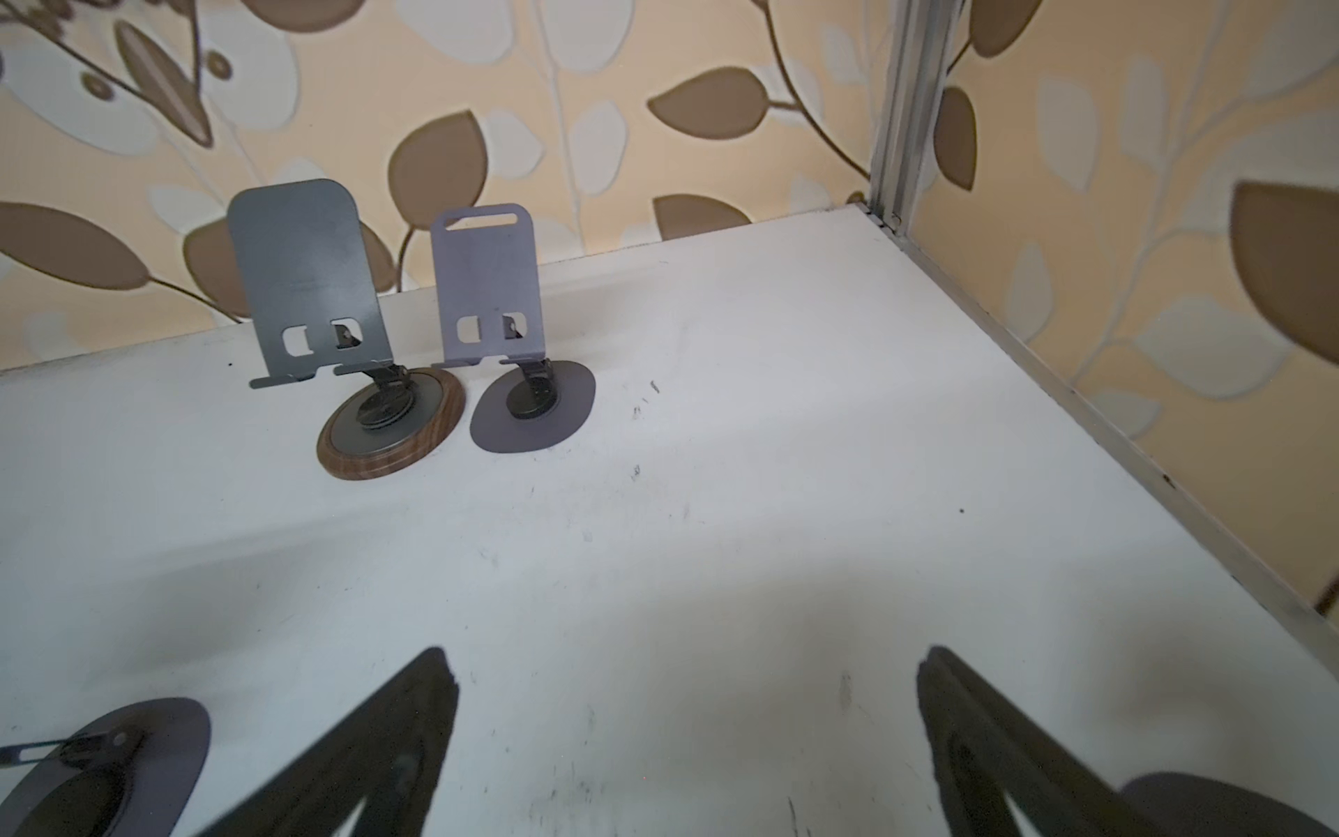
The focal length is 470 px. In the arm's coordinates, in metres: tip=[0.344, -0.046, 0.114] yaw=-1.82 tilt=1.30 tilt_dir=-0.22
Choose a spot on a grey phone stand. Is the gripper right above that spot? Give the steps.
Grey phone stand: pixel (532, 408)
Going straight down, the gripper lands at: (715, 798)
Error right in the picture ≈ -0.107 m
Error up in the picture ≈ 0.189 m
Picture right, in the arm's axes = (cos(yaw), sin(yaw)) = (cos(-1.82), sin(-1.82)) = (-0.247, -0.969)
Picture up, in the arm's axes = (-sin(yaw), cos(yaw)) = (0.969, -0.247)
Move = error right · picture right + error up · picture up = -0.107 · (-0.247, -0.969) + 0.189 · (0.969, -0.247) = (0.210, 0.057) m
Goal = tip + move = (0.344, -0.046) + (0.210, 0.057) = (0.554, 0.011) m
Distance to move = √(0.210² + 0.057²) = 0.218 m
Lined up (within 0.02 m)? 0.218 ≥ 0.02, so no
